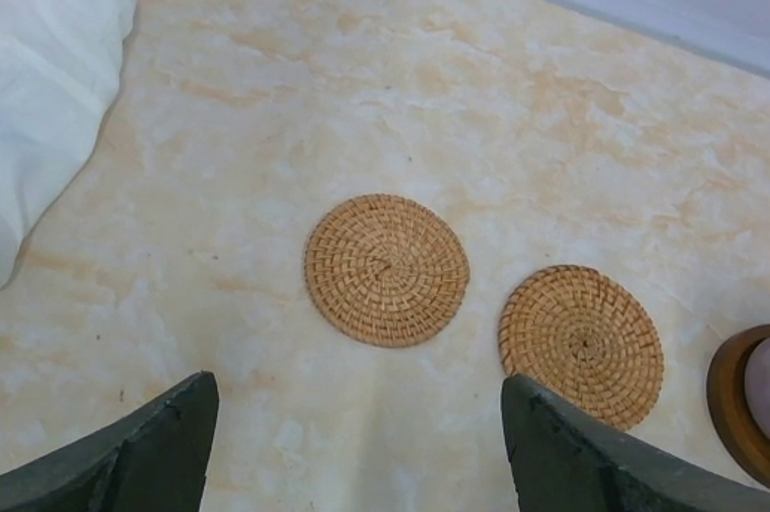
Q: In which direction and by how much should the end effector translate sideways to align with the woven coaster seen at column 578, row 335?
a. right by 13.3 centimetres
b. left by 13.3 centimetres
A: a. right by 13.3 centimetres
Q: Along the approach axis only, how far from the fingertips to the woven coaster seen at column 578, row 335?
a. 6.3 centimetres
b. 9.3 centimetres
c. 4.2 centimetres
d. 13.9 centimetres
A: d. 13.9 centimetres
